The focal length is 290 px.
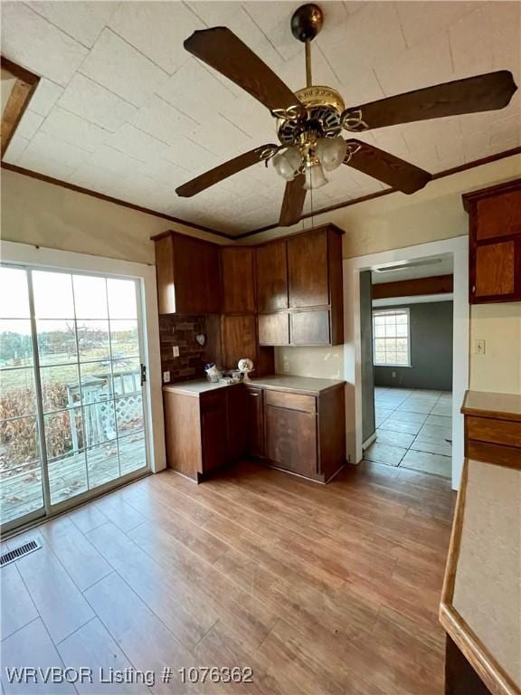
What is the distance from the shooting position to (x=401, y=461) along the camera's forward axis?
126 inches

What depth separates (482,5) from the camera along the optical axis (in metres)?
1.15

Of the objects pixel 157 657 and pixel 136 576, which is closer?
pixel 157 657

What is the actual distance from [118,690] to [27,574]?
3.46 ft

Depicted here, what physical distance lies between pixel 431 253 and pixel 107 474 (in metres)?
3.58

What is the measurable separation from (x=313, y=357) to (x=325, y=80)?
242cm

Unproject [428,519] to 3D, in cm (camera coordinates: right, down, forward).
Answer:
(128, 131, 223)

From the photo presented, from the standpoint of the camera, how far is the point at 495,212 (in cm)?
200

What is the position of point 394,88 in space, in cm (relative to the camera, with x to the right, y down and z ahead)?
(70, -135, 153)

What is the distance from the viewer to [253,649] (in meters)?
1.38

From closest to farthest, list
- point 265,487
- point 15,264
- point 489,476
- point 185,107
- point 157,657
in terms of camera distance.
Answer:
point 489,476 → point 157,657 → point 185,107 → point 15,264 → point 265,487

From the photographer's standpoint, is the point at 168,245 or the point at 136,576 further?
the point at 168,245

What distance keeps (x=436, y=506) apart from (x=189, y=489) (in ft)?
7.04

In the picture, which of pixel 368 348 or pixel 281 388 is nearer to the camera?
pixel 281 388

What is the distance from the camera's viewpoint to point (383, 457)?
3312 millimetres

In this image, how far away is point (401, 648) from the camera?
4.45 ft

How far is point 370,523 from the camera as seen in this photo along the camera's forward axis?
2.21 metres

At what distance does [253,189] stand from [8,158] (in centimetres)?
177

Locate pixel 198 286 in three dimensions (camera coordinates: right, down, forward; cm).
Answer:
(-67, -66, 316)

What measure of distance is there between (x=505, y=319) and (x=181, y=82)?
264cm

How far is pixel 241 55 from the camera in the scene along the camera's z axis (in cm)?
88

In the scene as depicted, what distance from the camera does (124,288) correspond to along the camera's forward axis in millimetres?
2895

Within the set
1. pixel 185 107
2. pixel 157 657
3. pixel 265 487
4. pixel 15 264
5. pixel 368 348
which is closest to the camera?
pixel 157 657
